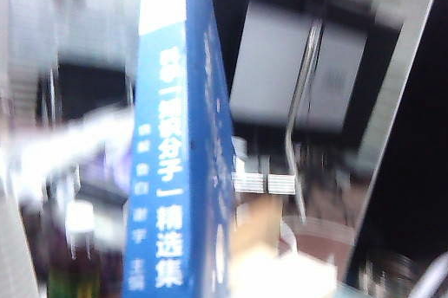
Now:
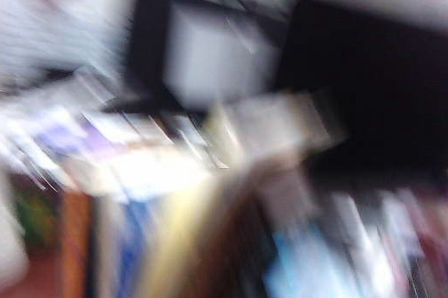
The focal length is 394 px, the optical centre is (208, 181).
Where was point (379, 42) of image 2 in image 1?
out of view
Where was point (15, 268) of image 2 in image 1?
out of view
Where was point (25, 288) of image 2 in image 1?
out of view
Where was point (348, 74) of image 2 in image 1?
out of view
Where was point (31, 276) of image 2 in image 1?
out of view
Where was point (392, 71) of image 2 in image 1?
out of view
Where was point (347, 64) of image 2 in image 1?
out of view
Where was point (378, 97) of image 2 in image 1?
out of view
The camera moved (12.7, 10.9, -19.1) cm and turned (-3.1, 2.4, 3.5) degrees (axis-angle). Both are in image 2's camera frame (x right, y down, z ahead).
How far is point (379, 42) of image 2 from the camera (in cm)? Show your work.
Same point in image 1: out of view, so can't triangulate
Depth ≈ 77.9 cm
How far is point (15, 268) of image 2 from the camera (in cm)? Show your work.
Same point in image 1: out of view, so can't triangulate
Depth ≈ 61.1 cm
